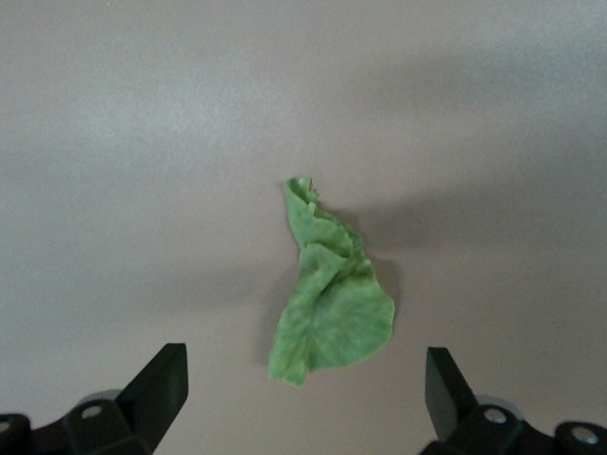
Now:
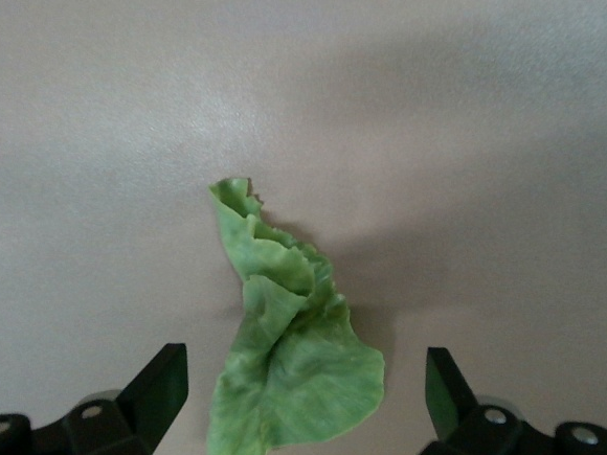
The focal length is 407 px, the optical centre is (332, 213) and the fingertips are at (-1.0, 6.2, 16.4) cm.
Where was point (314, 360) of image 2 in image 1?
[348, 303]
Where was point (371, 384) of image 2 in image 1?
[383, 324]
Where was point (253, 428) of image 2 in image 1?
[301, 351]
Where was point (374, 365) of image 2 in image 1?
[387, 310]
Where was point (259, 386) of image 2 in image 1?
[308, 320]
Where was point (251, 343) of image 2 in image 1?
[308, 288]
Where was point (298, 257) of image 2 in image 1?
[343, 233]
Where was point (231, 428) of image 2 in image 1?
[288, 348]
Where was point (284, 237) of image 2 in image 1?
[333, 219]
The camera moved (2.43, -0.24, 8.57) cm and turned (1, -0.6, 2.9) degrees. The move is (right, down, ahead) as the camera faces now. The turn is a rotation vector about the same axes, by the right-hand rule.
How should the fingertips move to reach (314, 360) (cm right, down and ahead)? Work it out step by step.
Match in image 1: (348, 303)
Lens distortion: small
Without the rotation = (348, 303) rotated by (-1, 0.6, -2.9) degrees = (357, 309)
Disparity in y = 309 − 360 = -51 px
Pixels from centre = 309 − 213 = 96 px
Depth = (focal length × move down − pixels from centre × move ahead) / disparity = (407 × (-0.24) − 96 × 8.57) / (-51) = (-97.68 − 822.72) / (-51) = -920.4 / (-51) = 18.0 cm
Right of the camera = (x − centre x) × depth / focal length = (314 − 332) × 18.0 / 407 = -0.8 cm
Down from the camera = (y − centre y) × depth / focal length = (360 − 213) × 18.0 / 407 = 6.5 cm
Offset = (right, down, depth) − fingertips = (-0.8, 6.5, 18.0) − (-1.0, 6.2, 16.4) = (0.2, 0.3, 1.6) cm
Between the fingers? no
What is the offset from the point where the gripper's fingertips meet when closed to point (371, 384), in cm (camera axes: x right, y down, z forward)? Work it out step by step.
Match in image 1: (383, 324)
Lens distortion: small
Without the rotation = (383, 324) rotated by (-1, 0.6, -2.9) degrees = (393, 329)
Disparity in y = 329 − 384 = -55 px
Pixels from centre = 329 − 213 = 116 px
Depth = (focal length × move down − pixels from centre × move ahead) / disparity = (407 × (-0.24) − 116 × 8.57) / (-55) = (-97.68 − 994.12) / (-55) = -1091.8 / (-55) = 19.9 cm
Right of the camera = (x − centre x) × depth / focal length = (371 − 332) × 19.9 / 407 = 1.9 cm
Down from the camera = (y − centre y) × depth / focal length = (384 − 213) × 19.9 / 407 = 8.4 cm
Offset = (right, down, depth) − fingertips = (1.9, 8.4, 19.9) − (-1.0, 6.2, 16.4) = (2.9, 2.2, 3.5) cm
Between the fingers? no
